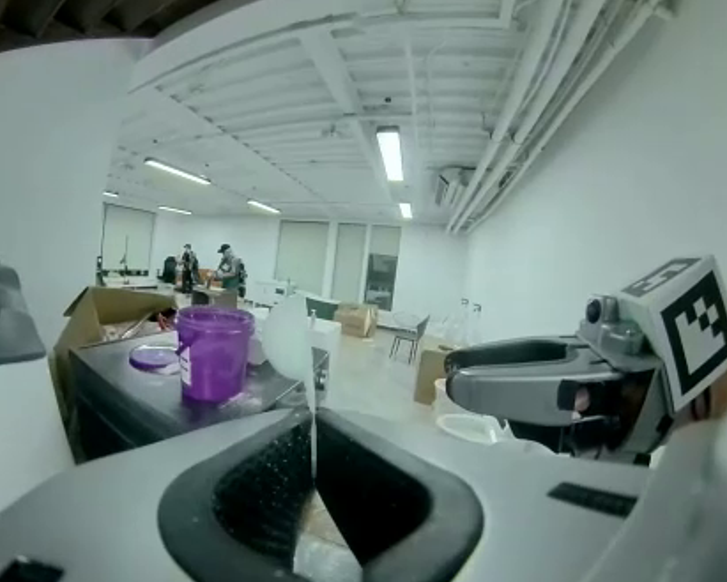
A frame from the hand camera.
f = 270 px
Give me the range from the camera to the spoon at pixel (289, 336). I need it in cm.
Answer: The depth of the spoon at pixel (289, 336) is 12.3 centimetres.
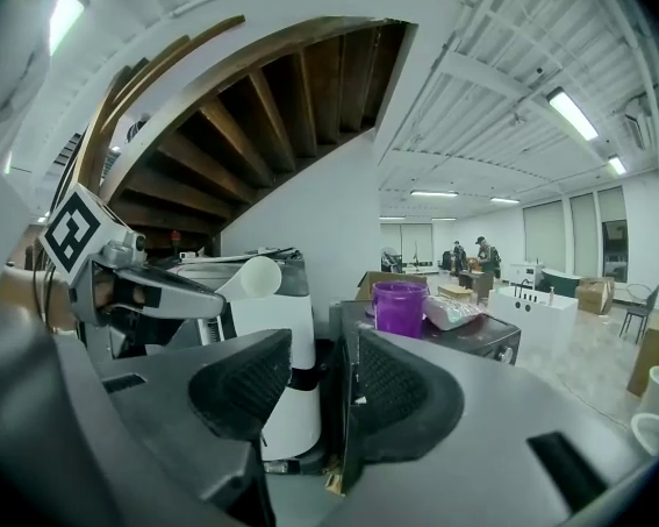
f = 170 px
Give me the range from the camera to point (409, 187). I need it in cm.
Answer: The depth of point (409, 187) is 384.0 centimetres.
